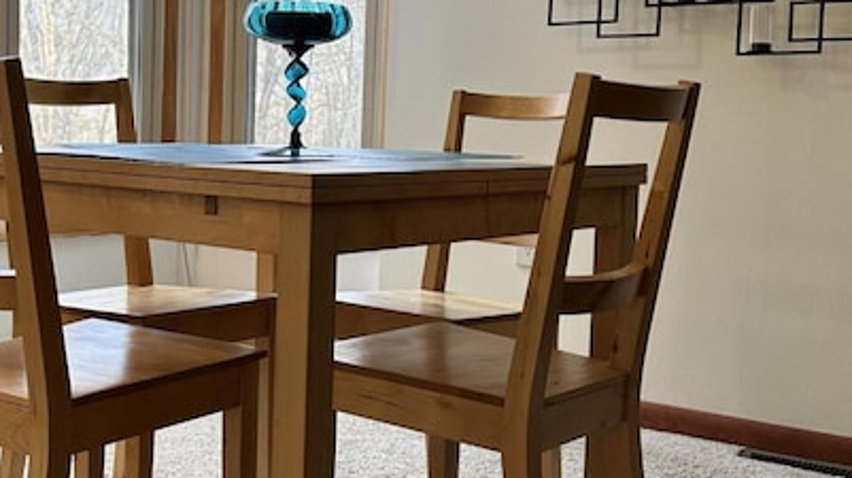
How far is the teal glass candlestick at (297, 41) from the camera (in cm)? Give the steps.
Opposite edges: (345, 6), (285, 154)
Physical size ≈ 29.0 cm
Apparent size = sqrt((345 - 285)^2 + (154 - 6)^2) = 160 px
Focal length ≈ 1260 px
Depth = focal length * physical size / apparent size = 1260 * 29.0 / 160 = 228.4 cm
